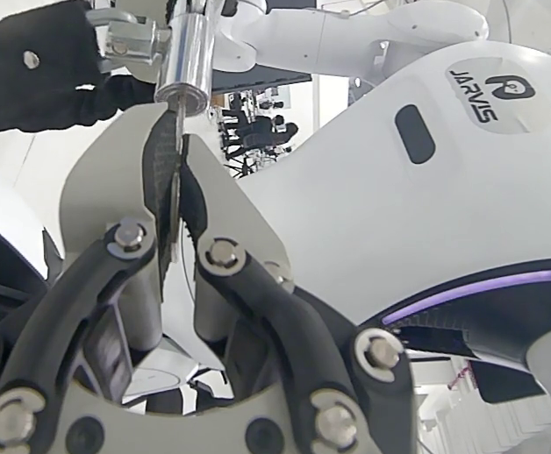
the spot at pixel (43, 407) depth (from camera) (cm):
6.1
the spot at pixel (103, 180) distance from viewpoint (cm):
10.1
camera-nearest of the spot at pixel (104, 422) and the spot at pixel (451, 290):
spot at pixel (104, 422)
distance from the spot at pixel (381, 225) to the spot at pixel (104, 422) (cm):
34.0
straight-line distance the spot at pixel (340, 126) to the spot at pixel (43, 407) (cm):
43.8
